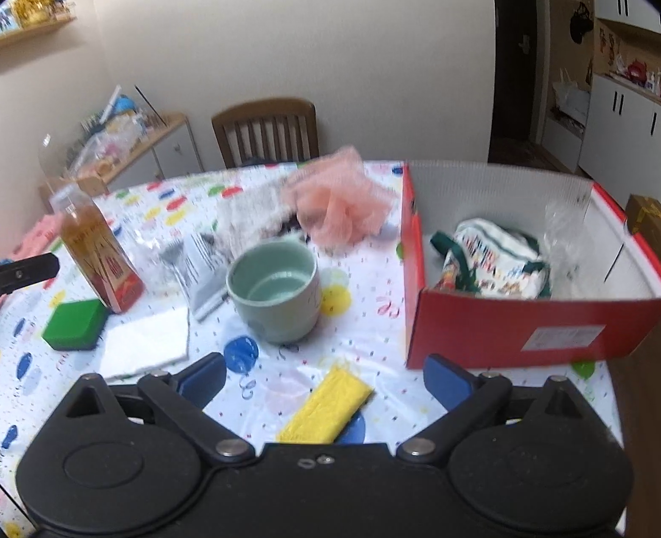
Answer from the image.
### Is the point at (520, 144) more in the foreground than the point at (467, 210)?
Nope

### Which one is closer to the lens, the point at (555, 195) or the point at (562, 102), in this image?
The point at (555, 195)

### Camera-to-point at (153, 226) range? Give it in centimeters. Roughly is fine.
53 centimeters

### Find the depth of the point at (528, 316). Give it in centimeters. Roughly is fine.
20 centimeters

### From the point at (555, 195), how far is the point at (520, 144)? Give it in centimeters. Roughly is fine.
279 centimeters

### Work out how far the point at (500, 249) is from the camera's viewpoint. Give it in centimeters. Roughly is fine.
35 centimeters

